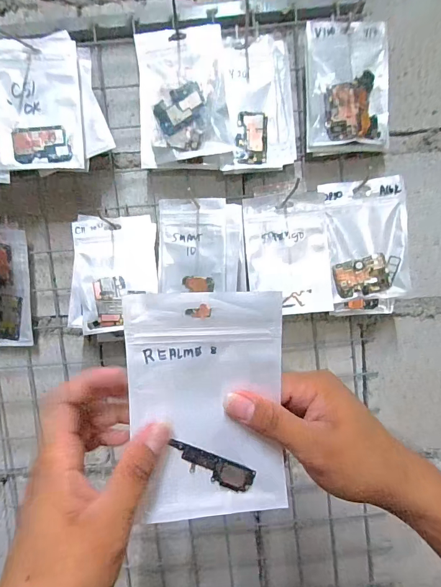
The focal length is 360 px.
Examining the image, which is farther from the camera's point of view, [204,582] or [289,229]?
[204,582]

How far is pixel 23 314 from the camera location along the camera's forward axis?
521 mm

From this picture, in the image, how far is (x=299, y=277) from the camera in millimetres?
470

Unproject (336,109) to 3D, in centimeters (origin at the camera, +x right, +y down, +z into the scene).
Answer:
(14.7, -23.3, 45.5)

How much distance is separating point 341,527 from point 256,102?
633mm

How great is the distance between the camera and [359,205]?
0.46 m

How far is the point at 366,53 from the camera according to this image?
45.0 centimetres

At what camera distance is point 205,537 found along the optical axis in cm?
56.5

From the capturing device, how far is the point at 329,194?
45.8 cm

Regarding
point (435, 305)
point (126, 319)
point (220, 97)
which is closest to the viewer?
point (126, 319)

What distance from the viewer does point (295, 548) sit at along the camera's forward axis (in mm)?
568

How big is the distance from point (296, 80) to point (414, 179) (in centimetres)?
21.5

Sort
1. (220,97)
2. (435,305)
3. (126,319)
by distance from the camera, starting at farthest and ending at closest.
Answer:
1. (435,305)
2. (220,97)
3. (126,319)

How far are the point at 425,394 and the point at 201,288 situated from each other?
0.39m

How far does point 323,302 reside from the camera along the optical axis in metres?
0.47

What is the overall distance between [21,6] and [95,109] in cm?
20.2

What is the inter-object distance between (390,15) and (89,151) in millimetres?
443

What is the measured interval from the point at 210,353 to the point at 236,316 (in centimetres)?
3.3

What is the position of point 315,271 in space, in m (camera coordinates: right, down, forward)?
(0.124, -0.029, 0.469)

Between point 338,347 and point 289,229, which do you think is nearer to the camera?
point 289,229

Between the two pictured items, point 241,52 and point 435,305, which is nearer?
point 241,52

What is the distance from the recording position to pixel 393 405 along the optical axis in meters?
0.55

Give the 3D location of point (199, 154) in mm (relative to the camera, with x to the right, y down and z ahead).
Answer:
(-26, -177, 456)
